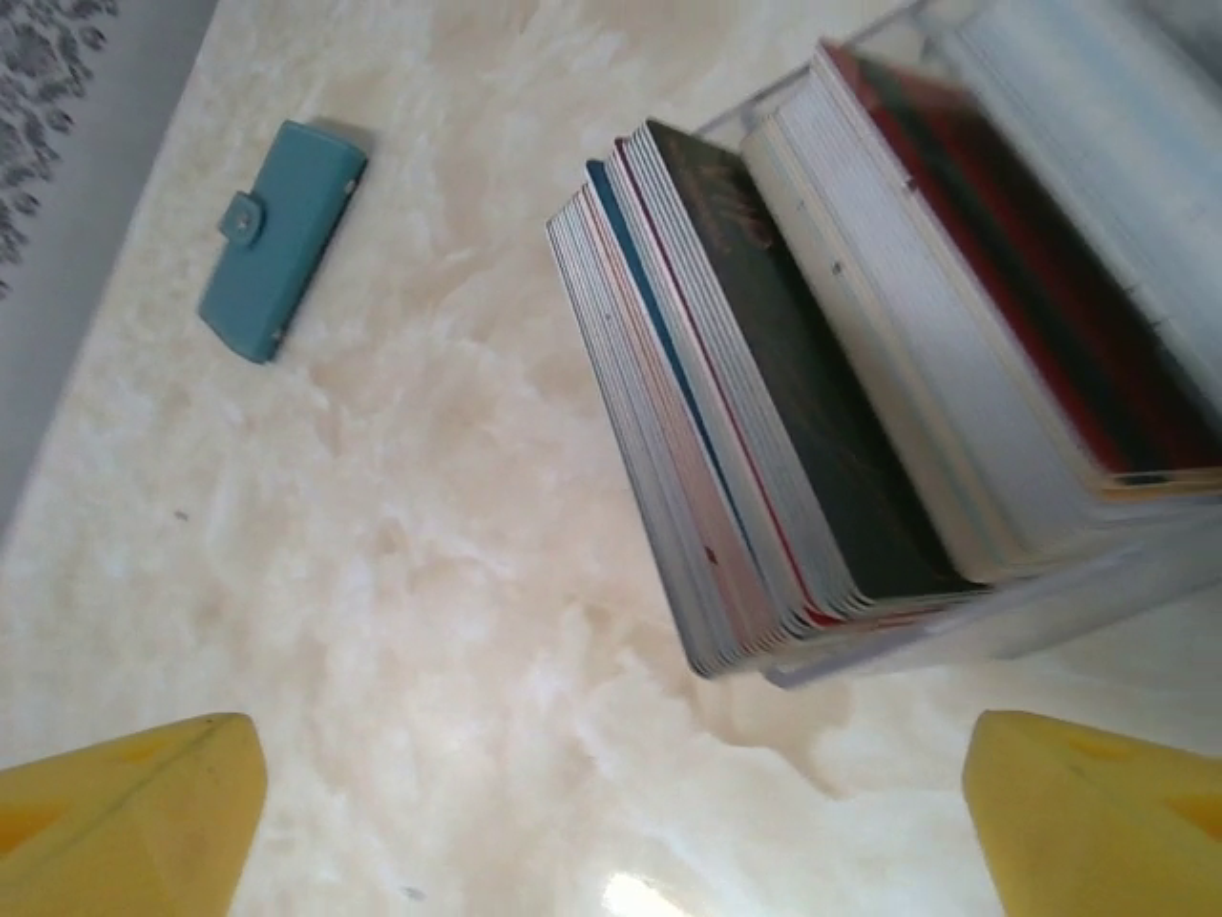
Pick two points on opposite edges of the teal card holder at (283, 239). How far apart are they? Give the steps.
Physical span ≈ 10.6 cm
Edges: (222, 341), (325, 128)
Span in the image = √((325 − 222)² + (341 − 128)²) = 237 px
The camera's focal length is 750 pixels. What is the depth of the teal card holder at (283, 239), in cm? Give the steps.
Depth = focal length × physical span ÷ span in the image = 750 × 10.6 ÷ 237 = 33.5 cm
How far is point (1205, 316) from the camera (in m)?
0.10
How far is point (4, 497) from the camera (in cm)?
51.4
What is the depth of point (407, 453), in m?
0.27
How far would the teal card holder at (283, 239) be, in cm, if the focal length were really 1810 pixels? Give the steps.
Depth = focal length × physical span ÷ span in the image = 1810 × 10.6 ÷ 237 = 81.0 cm
